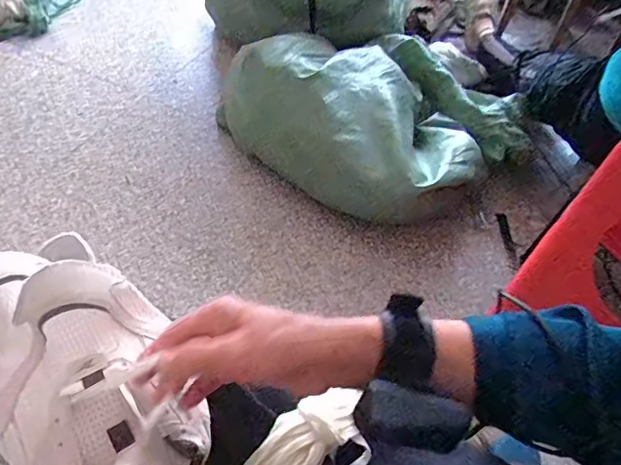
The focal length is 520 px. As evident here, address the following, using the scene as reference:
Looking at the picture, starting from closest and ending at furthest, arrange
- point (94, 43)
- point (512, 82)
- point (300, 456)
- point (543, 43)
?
point (300, 456), point (512, 82), point (94, 43), point (543, 43)

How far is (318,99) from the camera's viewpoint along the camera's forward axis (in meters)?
1.107

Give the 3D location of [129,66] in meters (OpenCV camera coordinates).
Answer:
(-0.554, -0.509, 1.572)

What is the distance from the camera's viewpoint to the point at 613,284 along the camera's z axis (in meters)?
1.075

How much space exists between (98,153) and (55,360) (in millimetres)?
1045

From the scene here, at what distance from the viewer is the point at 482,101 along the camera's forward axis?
122.3 cm

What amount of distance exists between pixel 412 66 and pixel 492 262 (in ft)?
1.700

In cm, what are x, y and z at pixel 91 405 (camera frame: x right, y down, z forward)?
(-16.1, 12.8, 37.6)

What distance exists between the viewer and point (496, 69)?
1.444m

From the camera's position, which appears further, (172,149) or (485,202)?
(172,149)

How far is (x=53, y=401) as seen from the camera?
36.8 centimetres

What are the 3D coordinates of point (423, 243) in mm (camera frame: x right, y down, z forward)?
(246, 24, 1136)

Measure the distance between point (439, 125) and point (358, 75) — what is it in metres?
0.228

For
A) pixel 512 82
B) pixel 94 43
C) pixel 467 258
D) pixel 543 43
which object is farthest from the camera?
pixel 543 43

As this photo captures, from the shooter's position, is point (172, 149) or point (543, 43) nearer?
point (172, 149)

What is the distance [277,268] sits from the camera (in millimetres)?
1127

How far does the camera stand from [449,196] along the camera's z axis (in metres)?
1.142

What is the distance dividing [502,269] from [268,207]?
550mm

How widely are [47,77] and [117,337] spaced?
1.378 m

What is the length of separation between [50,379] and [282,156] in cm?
92.5

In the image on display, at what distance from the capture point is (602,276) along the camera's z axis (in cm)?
106.7

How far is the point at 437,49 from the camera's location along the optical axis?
57.32 inches

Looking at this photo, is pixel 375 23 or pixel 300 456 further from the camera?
pixel 375 23
